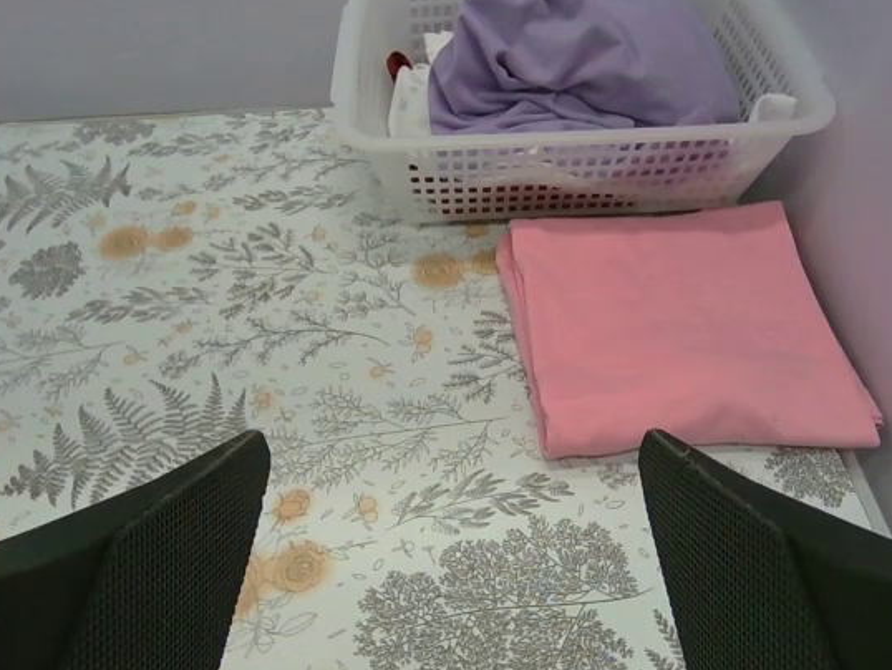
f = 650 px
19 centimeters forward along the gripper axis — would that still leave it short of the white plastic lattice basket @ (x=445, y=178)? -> yes
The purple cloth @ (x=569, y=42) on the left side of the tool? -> no
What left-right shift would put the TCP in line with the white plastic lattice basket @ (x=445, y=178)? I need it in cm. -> 1.0 centimeters to the left
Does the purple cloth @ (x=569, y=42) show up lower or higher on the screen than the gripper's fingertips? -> higher
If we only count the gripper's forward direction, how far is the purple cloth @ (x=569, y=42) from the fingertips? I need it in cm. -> 37.7 centimeters
